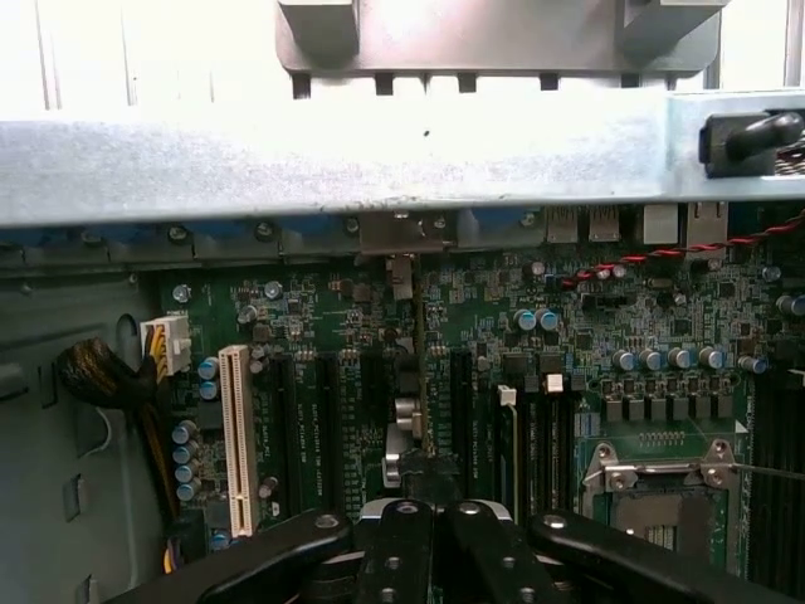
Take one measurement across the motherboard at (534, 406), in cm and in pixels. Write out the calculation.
Actual size ≈ 27.4 cm
Endpoints: (172, 398), (753, 411)
Size in pixels = √((753 − 172)² + (411 − 398)²) = 581 px
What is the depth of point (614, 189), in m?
0.075
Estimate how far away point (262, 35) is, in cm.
23.2
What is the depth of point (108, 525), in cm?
19.3
